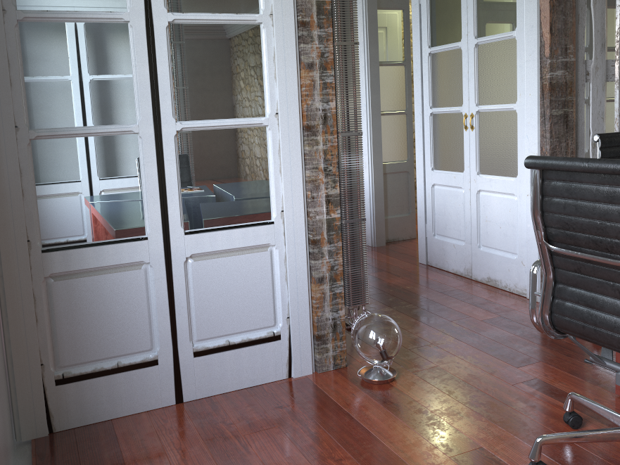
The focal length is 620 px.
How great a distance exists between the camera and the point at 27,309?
7.70 feet

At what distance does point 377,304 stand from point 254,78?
1807mm

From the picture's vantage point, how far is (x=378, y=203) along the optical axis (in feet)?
17.9

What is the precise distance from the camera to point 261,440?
235 centimetres

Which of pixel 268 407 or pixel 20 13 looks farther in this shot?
pixel 268 407

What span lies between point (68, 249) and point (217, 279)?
0.62 m

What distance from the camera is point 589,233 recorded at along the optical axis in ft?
5.98

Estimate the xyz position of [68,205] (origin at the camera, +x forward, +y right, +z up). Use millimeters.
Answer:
(2376, -929, 103)

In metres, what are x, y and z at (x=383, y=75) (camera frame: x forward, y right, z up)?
(5.43, 0.65, 1.38)

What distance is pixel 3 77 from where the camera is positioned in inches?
86.2

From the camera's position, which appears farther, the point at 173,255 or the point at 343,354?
the point at 343,354

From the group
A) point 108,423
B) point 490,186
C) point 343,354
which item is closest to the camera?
point 108,423

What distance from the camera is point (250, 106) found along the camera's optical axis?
2623mm

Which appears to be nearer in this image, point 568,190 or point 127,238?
point 568,190

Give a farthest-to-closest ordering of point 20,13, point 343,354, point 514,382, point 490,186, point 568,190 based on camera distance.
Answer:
point 490,186 > point 343,354 > point 514,382 > point 20,13 > point 568,190

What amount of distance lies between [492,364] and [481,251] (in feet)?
4.60

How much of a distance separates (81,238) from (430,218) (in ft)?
9.49

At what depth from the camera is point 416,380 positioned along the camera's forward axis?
2793mm

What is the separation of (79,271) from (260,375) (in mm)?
918

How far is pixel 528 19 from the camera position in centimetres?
354

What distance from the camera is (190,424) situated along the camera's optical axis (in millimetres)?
2492

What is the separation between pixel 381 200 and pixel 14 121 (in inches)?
144

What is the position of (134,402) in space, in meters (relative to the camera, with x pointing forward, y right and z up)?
(2.59, -0.72, -0.70)
